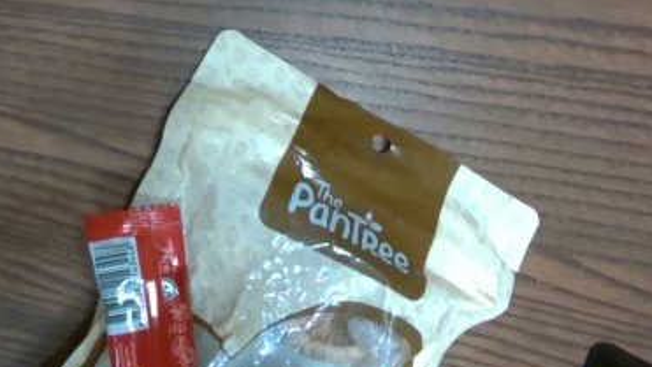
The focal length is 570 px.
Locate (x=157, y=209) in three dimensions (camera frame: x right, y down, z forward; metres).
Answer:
(-0.060, 0.009, 0.197)

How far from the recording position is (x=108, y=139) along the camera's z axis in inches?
8.29

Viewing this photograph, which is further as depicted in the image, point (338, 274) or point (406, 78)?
point (406, 78)

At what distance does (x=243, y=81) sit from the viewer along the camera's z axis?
21.6 cm

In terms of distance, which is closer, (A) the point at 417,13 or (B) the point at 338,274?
(B) the point at 338,274

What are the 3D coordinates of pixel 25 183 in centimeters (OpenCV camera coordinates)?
(-11.3, 0.0, 20.4)

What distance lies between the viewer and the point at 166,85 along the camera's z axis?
215 millimetres

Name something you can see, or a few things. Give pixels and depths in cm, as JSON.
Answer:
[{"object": "red stick pack", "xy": [148, 350], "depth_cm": 18.9}]

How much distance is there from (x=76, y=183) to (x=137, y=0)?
0.242 ft

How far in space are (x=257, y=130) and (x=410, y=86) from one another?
0.07 metres

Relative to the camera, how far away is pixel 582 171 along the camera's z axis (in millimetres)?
261

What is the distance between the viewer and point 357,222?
213 millimetres

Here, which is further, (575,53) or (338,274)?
(575,53)

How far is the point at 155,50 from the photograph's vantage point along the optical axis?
0.21 m

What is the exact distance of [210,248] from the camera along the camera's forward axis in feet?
0.66

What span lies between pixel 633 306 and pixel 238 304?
18.1 cm

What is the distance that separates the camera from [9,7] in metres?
0.20

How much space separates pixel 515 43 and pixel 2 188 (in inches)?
8.48
